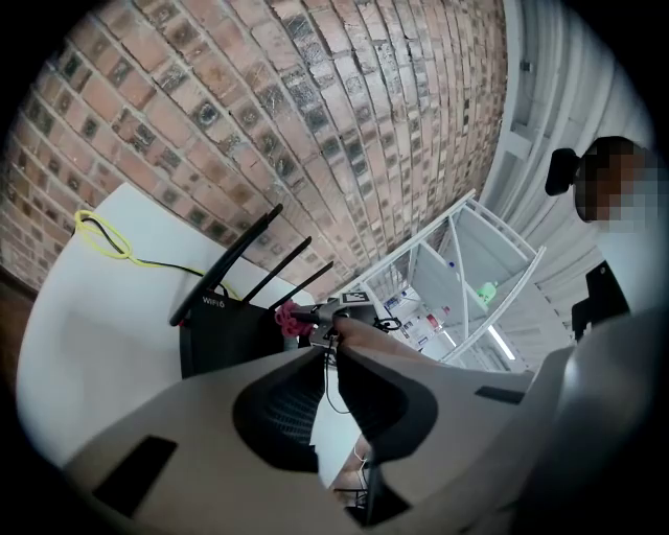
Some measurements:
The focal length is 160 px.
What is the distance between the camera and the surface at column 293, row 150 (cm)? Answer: around 32.3 cm
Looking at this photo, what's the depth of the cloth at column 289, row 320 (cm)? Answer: around 32.3 cm
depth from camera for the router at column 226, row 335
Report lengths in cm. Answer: around 20.4 cm
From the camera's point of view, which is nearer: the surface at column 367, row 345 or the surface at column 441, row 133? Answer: the surface at column 367, row 345
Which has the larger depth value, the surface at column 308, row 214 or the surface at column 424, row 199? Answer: the surface at column 424, row 199
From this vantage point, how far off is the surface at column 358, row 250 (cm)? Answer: around 75.7 cm
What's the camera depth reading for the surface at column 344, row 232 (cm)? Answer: around 62.1 cm
